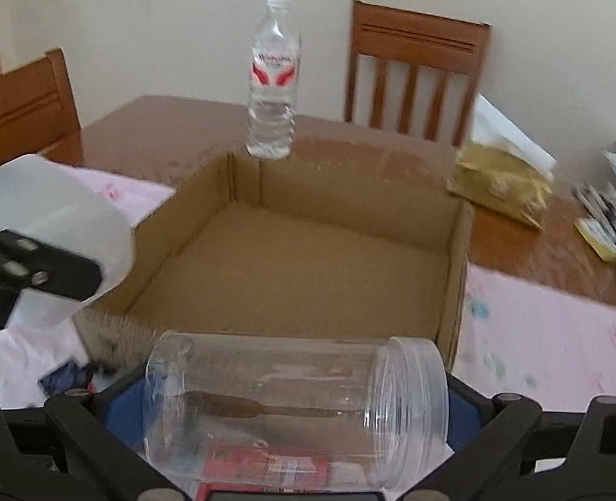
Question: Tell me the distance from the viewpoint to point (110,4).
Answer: Maybe 135.3 cm.

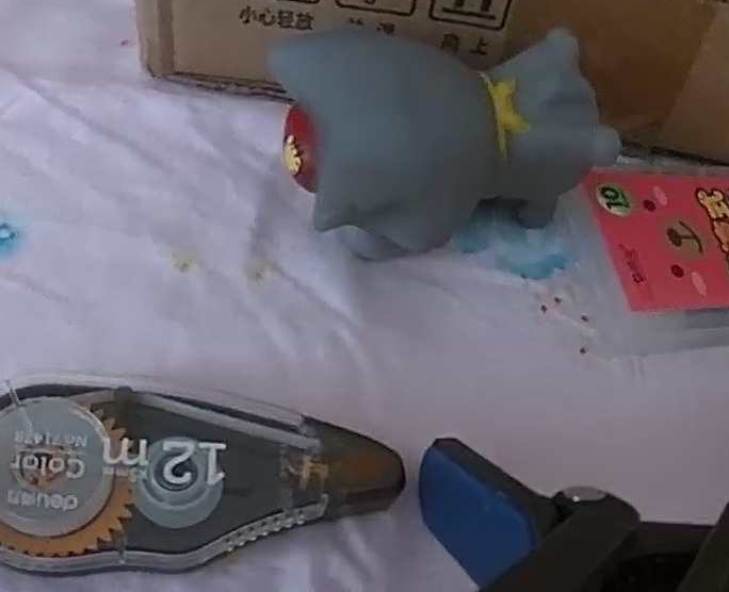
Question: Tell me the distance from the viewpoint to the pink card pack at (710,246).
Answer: Maybe 20.1 cm.

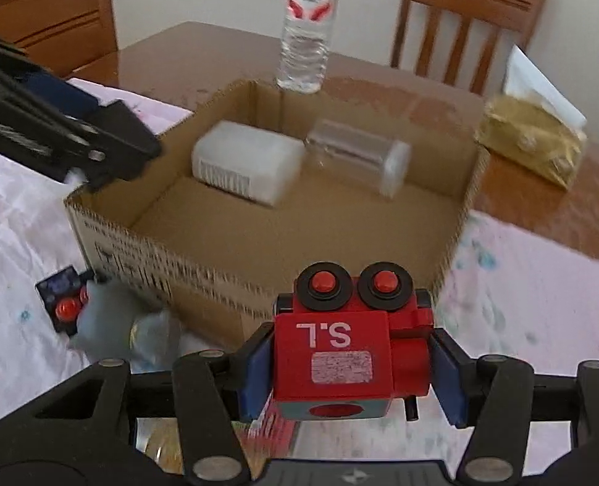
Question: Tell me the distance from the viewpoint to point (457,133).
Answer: Maybe 54.9 cm.

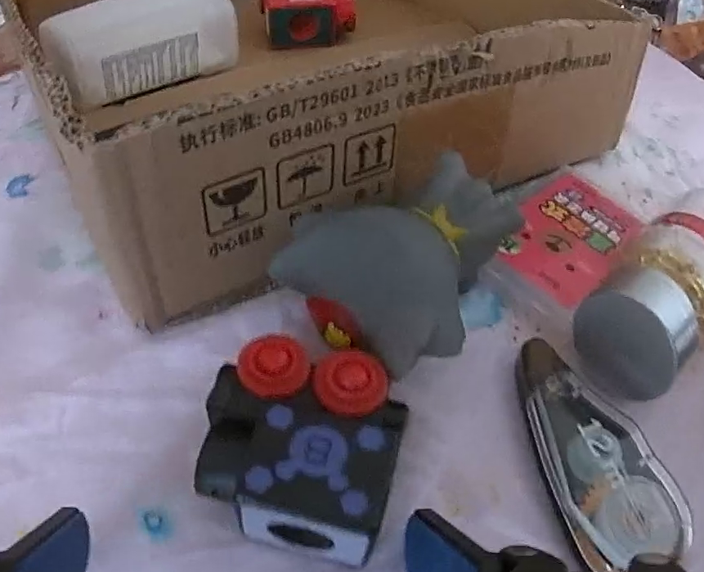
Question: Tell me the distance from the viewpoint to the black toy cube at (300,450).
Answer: Maybe 14.1 cm.

